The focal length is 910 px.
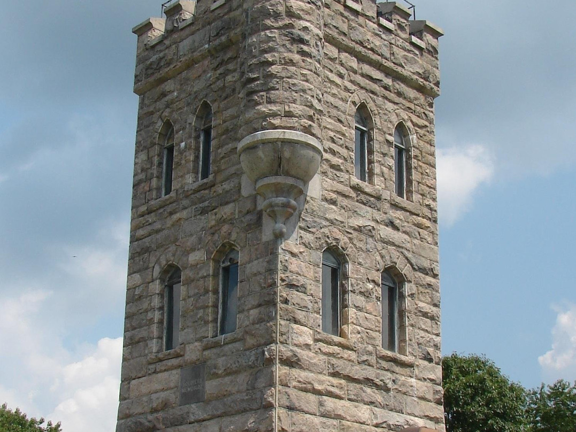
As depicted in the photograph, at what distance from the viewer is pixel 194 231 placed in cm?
1527

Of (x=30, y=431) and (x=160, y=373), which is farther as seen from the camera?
(x=30, y=431)

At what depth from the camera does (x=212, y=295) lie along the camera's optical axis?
14.5 m

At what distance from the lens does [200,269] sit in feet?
48.8

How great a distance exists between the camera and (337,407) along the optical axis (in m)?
13.6

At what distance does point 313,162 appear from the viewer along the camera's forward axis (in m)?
14.0

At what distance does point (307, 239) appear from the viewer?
1400cm

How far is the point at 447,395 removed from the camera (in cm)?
3144

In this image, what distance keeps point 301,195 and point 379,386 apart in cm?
324

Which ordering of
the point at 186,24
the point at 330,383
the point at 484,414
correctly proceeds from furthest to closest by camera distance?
the point at 484,414, the point at 186,24, the point at 330,383

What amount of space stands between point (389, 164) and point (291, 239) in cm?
322

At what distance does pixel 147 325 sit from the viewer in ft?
51.1

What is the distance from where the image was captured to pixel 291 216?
13.9 meters

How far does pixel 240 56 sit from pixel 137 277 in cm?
430

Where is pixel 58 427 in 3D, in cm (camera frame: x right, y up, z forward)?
(-919, -845, 3653)

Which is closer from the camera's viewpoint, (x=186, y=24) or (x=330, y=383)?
(x=330, y=383)

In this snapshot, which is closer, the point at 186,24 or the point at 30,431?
the point at 186,24

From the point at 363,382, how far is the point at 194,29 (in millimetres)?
7182

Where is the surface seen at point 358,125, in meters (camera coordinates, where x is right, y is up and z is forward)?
(1.23, 1.58, 16.03)

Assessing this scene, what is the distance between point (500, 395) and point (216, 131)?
63.9 ft

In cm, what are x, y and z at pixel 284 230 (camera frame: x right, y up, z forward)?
(-5, -22, 1363)

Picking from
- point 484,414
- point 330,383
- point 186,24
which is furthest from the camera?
point 484,414

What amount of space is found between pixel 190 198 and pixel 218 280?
177 cm
